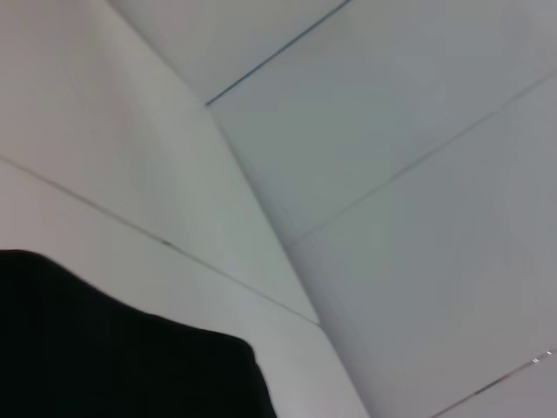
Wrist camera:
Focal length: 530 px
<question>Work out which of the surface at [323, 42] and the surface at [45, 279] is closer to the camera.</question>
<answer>The surface at [45, 279]</answer>
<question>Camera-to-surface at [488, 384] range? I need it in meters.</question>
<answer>0.764m</answer>
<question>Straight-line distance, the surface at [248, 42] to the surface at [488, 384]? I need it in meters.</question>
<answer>0.713m</answer>
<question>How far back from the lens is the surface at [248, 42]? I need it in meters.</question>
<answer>1.010m</answer>
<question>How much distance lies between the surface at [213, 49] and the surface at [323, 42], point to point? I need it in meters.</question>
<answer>0.212m</answer>
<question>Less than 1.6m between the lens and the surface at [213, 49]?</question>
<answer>Yes</answer>
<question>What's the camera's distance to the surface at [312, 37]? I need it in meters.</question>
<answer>1.040m</answer>
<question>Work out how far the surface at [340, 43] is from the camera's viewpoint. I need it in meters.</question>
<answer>1.015m</answer>
